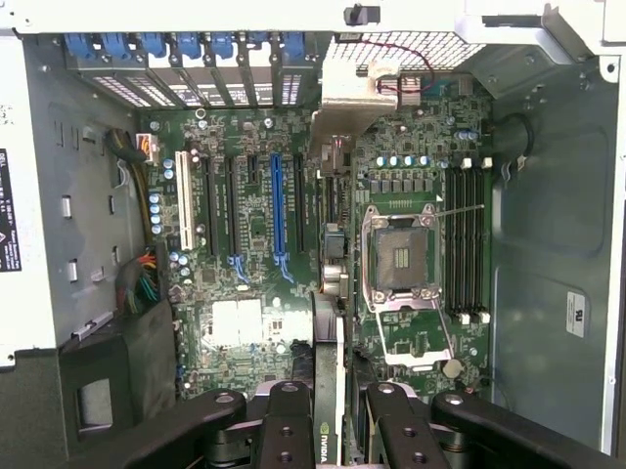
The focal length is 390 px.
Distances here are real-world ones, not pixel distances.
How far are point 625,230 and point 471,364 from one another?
0.21 meters

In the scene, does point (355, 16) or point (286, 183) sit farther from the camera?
point (286, 183)

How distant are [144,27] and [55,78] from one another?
2.74 inches

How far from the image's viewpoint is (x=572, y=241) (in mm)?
269

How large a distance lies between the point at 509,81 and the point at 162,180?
0.29 m

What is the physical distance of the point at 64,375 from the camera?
0.690 ft

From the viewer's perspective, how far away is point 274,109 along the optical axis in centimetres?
34.6

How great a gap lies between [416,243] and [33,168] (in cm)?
30.0

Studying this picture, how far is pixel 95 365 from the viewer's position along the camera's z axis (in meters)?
0.22

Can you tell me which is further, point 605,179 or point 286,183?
point 286,183

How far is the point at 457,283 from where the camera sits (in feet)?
1.23

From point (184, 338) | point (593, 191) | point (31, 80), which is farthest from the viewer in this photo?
point (184, 338)

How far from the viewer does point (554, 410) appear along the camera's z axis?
0.29m

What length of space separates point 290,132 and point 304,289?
146mm

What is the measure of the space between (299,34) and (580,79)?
18.3 cm

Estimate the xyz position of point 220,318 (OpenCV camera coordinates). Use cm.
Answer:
(-8.5, 7.3, 35.6)

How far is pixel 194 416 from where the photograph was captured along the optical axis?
0.298 ft

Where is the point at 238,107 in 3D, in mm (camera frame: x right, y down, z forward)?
(-66, -118, 345)

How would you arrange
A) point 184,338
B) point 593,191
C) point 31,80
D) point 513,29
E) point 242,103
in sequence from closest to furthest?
1. point 31,80
2. point 513,29
3. point 593,191
4. point 242,103
5. point 184,338

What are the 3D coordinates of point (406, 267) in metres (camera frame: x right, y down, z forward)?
(0.090, 0.027, 0.369)

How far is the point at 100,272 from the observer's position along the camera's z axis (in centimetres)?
26.4

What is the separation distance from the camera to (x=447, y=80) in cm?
34.3

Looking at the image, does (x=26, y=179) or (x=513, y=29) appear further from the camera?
(x=513, y=29)
